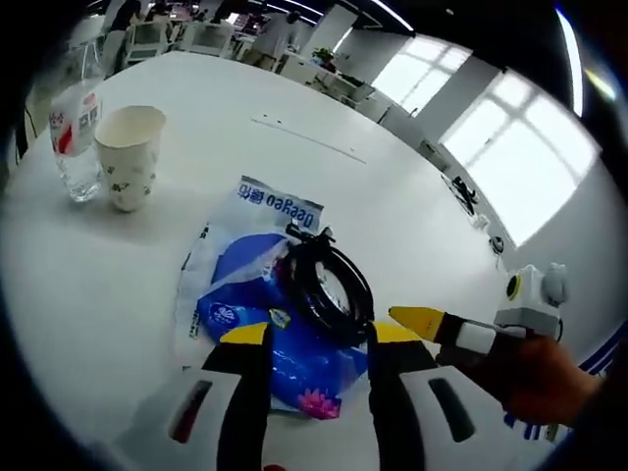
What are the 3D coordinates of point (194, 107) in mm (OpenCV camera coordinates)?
(-231, -232, 276)

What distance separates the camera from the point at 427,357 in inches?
2.81

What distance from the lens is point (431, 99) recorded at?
2.407m

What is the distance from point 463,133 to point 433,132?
18.99 inches

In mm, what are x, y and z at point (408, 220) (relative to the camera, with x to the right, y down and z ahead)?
(193, -30, 427)

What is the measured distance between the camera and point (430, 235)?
0.454 meters

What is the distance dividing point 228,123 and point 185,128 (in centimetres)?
8.0

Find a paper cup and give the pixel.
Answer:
(127,155)

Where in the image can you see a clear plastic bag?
[269, 211]

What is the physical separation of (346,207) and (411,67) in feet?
14.185

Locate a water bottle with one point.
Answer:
(78, 123)

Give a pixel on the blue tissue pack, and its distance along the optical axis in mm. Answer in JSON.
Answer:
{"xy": [285, 348], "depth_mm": 132}

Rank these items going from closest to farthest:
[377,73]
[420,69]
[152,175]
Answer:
1. [152,175]
2. [420,69]
3. [377,73]

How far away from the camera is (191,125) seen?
24.5cm

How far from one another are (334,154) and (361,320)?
0.344m

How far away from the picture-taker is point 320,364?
0.136m

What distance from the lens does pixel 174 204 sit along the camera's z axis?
16.8 cm

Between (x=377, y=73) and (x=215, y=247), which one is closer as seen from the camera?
(x=215, y=247)

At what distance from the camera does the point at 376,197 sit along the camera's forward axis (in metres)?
0.400

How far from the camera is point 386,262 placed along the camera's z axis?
0.958 ft

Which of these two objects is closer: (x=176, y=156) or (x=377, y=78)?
(x=176, y=156)
